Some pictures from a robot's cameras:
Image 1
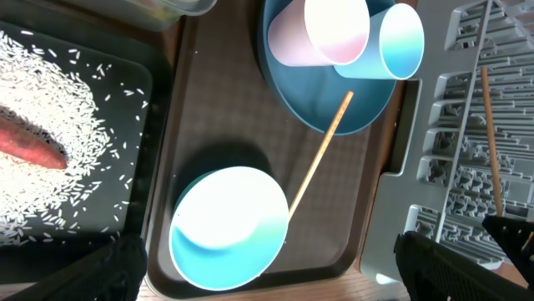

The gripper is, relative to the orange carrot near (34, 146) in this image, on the right.
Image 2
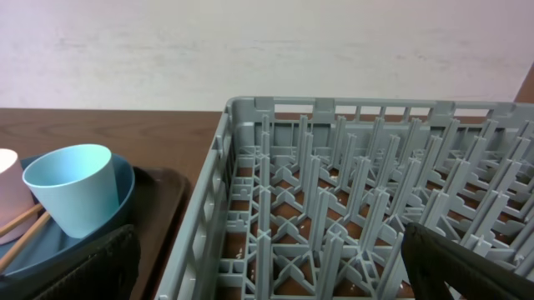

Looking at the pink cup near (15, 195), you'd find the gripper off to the right in this shot.
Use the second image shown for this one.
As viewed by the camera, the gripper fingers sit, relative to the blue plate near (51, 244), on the right.
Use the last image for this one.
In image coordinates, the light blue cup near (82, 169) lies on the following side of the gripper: left.
